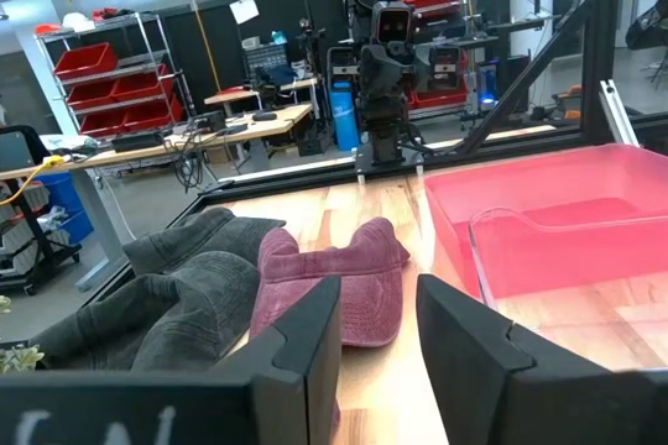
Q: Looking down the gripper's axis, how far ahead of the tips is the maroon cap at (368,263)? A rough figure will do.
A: Still 9in.
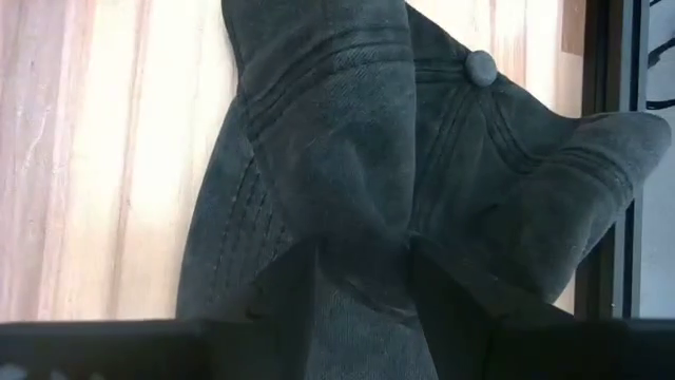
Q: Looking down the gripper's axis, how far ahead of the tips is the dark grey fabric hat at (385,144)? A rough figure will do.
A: Still 1in.
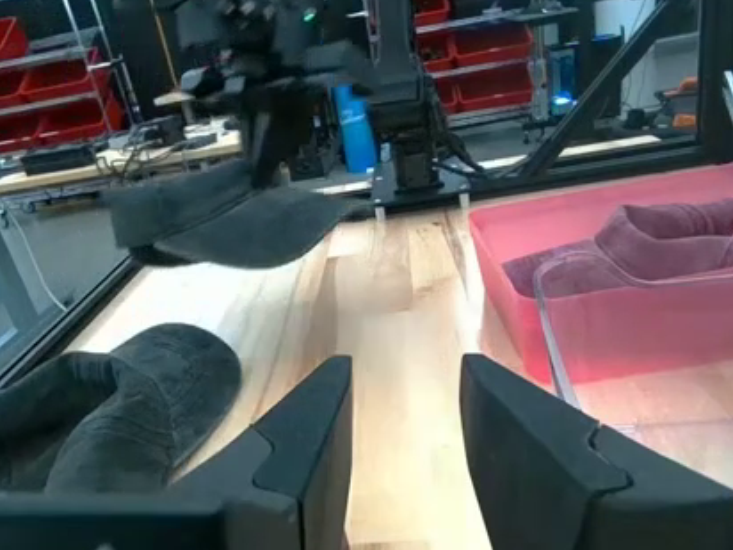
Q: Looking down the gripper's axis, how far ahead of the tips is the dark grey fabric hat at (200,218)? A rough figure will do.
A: Still 13in.
